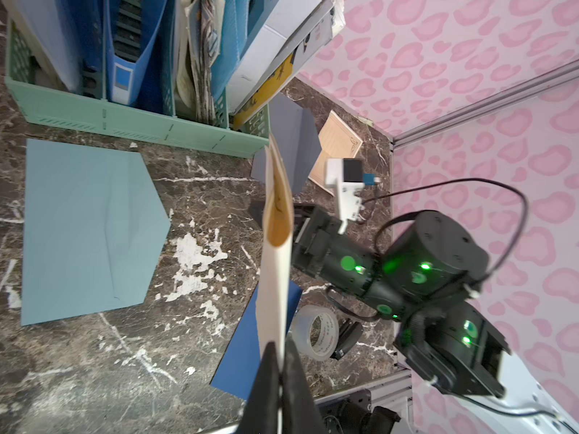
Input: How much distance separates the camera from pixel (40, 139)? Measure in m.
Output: Depth: 0.310m.
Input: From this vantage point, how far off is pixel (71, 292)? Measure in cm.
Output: About 31.0cm from the camera.
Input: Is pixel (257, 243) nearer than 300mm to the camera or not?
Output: No.
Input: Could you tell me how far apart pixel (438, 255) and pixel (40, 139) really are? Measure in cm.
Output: Somewhere around 48.6cm.
